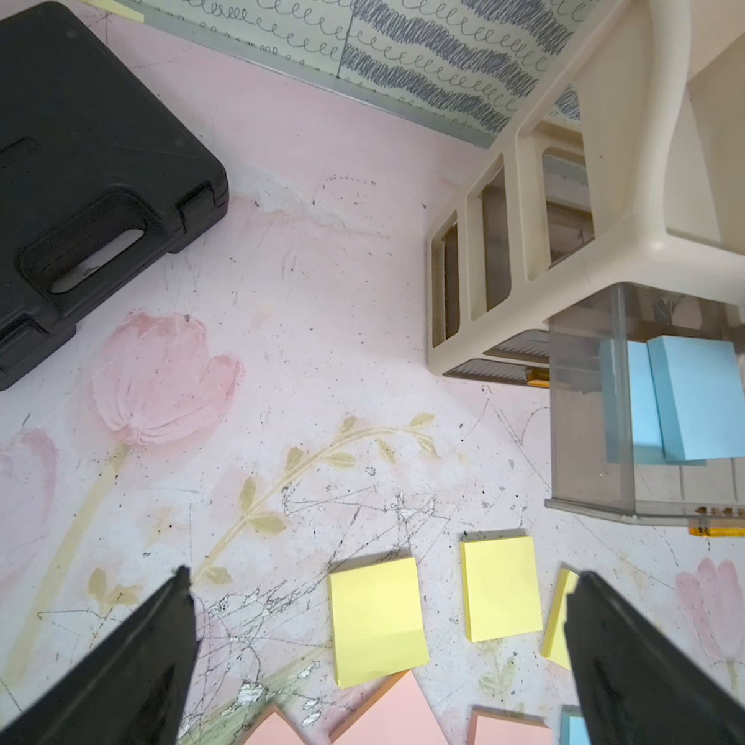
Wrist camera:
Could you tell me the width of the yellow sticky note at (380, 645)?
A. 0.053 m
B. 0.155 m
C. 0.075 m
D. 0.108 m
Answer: C
